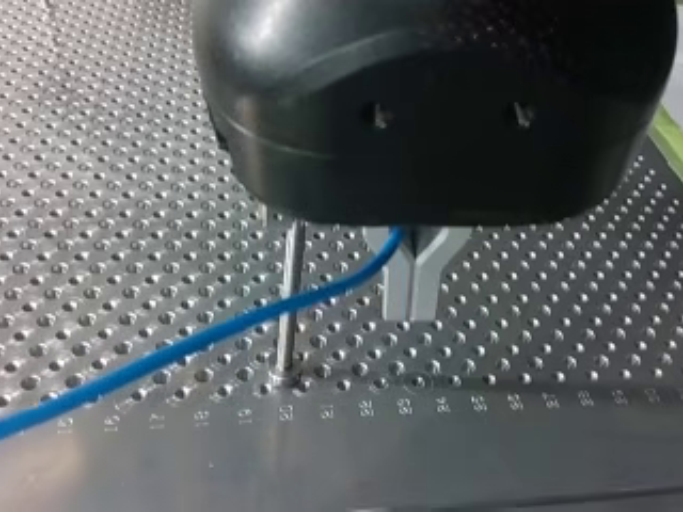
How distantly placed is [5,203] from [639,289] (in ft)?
1.326

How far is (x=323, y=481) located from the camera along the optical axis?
290mm

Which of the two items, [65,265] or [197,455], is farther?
[65,265]

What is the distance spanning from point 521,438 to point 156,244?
236 mm

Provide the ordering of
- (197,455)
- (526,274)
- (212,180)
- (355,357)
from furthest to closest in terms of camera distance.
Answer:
(212,180) > (526,274) > (355,357) > (197,455)

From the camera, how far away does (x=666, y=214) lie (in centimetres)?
48.2

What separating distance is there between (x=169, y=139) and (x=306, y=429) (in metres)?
0.263

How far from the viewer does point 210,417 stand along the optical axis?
30.9cm

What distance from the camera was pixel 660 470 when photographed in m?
0.313

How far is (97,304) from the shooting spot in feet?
1.164

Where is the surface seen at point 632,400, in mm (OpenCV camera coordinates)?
(157, 78, 345)

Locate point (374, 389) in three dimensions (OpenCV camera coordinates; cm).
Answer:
(1.7, 6.9, 33.1)

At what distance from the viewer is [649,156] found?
1.782 feet

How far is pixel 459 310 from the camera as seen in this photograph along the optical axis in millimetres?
382

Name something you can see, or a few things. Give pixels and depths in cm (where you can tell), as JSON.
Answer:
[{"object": "blue cable", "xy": [167, 357]}, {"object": "thin post", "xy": [287, 338], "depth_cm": 31.0}]

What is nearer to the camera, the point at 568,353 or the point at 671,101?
the point at 568,353

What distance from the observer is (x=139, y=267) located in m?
0.380

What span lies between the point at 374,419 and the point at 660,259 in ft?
0.819
